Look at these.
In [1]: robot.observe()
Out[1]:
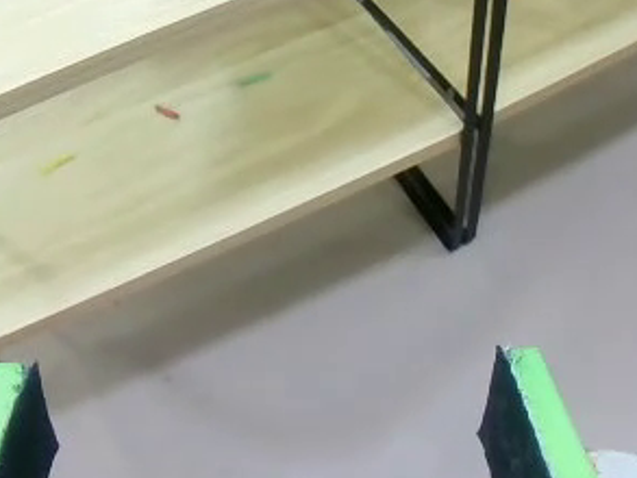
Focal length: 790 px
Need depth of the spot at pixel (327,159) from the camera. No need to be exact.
0.53m.
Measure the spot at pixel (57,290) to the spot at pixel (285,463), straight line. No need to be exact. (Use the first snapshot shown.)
0.22m.
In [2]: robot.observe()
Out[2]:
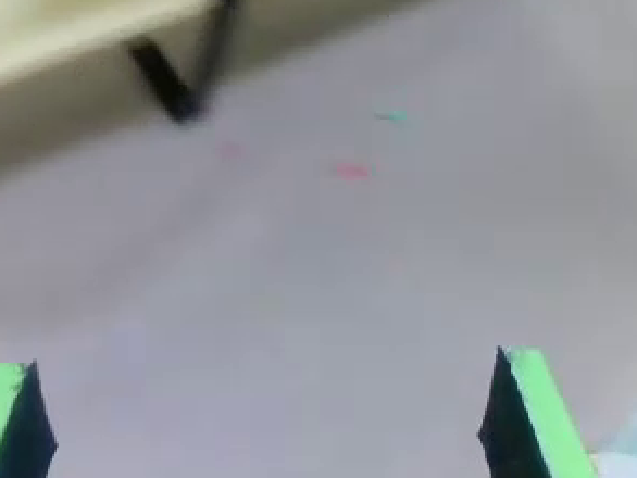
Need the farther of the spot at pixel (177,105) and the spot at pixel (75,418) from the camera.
The spot at pixel (177,105).
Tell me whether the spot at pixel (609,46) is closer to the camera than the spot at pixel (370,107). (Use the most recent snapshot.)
Nope.
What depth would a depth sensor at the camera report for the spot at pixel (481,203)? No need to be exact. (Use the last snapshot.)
0.69m.
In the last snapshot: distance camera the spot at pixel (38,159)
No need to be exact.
0.58m.
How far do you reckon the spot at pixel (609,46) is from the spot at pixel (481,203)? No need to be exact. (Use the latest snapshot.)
0.29m.
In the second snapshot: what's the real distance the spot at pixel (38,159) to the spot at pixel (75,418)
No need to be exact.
0.20m.
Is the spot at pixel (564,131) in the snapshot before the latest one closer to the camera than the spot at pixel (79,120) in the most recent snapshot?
Nope.
